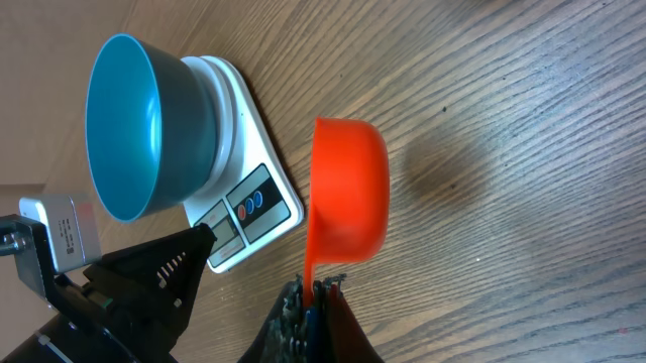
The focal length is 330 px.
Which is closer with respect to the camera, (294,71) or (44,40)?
(294,71)

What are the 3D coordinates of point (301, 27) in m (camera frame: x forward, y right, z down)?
(0.291, -0.017, -0.136)

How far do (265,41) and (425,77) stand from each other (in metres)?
0.17

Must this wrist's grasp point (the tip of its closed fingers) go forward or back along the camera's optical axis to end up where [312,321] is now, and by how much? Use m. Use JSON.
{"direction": "back", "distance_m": 0.025}

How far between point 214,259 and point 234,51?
8.89 inches

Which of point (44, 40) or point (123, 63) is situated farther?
point (44, 40)

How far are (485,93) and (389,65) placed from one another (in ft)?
0.23

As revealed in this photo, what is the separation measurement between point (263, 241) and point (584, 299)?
239mm

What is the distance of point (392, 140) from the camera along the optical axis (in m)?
0.24

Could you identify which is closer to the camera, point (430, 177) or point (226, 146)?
point (430, 177)

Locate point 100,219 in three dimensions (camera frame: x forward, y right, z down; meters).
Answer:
(0.614, -0.415, 0.075)

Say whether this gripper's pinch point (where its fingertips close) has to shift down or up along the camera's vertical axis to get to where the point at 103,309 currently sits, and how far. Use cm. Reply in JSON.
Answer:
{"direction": "down", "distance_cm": 4.0}

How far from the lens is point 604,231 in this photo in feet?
0.56

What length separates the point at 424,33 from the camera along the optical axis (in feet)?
0.73

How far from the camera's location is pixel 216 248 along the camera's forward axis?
1.157ft

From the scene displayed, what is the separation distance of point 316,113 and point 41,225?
20.0 centimetres

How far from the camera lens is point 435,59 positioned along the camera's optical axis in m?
0.22

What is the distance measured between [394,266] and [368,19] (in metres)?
0.19

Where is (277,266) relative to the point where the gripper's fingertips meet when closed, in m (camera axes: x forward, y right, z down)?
(0.226, -0.042, 0.050)

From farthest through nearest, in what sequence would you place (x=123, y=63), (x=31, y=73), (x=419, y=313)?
(x=31, y=73) → (x=123, y=63) → (x=419, y=313)

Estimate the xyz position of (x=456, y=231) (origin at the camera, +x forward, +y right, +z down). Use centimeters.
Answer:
(21.6, 9.0, 3.4)

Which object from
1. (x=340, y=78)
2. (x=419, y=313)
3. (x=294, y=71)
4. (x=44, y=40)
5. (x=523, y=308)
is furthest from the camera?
(x=44, y=40)

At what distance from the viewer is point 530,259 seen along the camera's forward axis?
0.19 meters

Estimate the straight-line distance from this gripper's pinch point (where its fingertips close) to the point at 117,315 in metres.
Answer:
0.15

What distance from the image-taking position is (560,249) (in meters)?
0.18

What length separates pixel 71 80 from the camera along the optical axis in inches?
23.38

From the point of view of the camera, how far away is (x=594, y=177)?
17.1 centimetres
